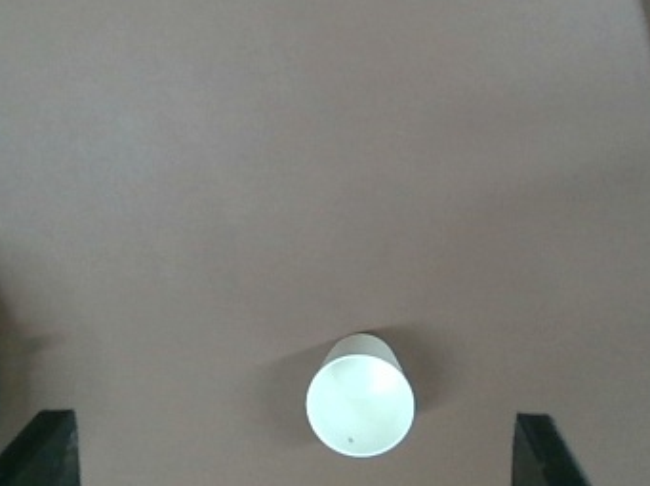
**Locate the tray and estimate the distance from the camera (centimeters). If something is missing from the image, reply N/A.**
N/A

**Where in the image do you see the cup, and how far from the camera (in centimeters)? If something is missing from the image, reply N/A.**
(361, 397), 54.3 centimeters

